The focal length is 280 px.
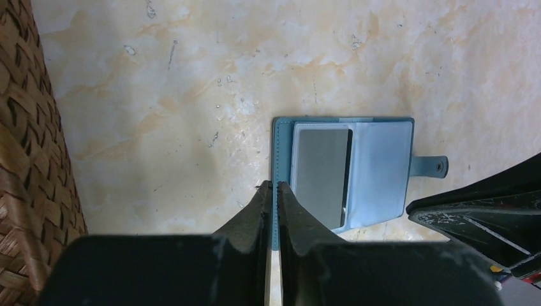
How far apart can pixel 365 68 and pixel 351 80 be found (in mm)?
19

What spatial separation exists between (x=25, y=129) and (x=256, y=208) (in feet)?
0.27

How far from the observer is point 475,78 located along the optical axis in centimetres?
32.1

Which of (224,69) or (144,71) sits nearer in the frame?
(144,71)

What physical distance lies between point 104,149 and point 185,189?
0.167ft

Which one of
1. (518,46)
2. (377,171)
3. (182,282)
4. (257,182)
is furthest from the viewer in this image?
(518,46)

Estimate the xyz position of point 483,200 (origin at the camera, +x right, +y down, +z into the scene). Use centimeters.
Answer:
(14.8, 3.4, 19.3)

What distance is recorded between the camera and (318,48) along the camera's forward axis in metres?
0.21

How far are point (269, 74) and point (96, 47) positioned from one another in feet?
0.34

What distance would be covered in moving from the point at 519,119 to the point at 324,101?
1.190ft

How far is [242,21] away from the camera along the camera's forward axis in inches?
6.93

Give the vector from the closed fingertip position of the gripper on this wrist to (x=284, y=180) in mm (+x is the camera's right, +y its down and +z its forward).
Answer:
(7, 1, 54)

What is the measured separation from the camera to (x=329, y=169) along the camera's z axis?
0.22 meters

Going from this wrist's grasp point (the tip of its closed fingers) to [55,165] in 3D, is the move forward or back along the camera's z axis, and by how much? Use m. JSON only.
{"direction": "back", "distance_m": 0.034}

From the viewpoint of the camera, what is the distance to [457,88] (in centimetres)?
30.7

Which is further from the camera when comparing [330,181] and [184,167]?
[330,181]

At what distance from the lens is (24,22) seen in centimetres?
11.3

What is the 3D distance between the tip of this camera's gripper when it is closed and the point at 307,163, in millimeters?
66

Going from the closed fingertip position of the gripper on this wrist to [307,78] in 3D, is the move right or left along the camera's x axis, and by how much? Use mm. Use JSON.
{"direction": "right", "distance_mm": 24}

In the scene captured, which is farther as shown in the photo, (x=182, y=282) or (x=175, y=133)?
(x=175, y=133)

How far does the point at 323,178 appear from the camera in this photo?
0.719 feet

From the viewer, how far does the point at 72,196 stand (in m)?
0.13

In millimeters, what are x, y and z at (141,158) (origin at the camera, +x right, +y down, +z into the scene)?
(-78, 3, 160)

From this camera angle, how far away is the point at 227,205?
0.628 feet

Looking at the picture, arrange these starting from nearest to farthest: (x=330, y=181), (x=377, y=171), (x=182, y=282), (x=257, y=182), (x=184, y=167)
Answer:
(x=182, y=282) < (x=184, y=167) < (x=257, y=182) < (x=330, y=181) < (x=377, y=171)

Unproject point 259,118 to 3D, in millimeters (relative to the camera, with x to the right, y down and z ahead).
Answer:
(-11, -24, 193)

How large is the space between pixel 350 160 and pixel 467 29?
21.5 cm
